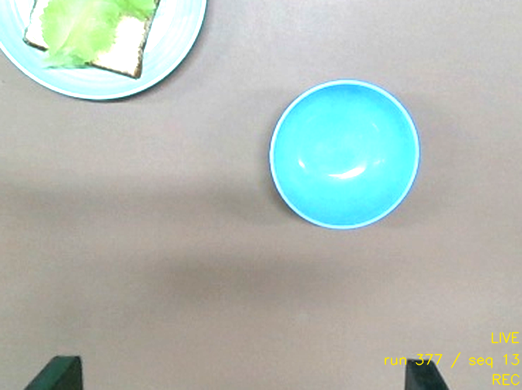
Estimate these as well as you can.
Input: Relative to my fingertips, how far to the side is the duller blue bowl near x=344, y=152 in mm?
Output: 72 millimetres to the right
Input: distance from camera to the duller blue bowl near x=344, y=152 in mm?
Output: Approximately 532 millimetres
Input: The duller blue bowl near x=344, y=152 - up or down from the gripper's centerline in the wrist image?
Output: Up
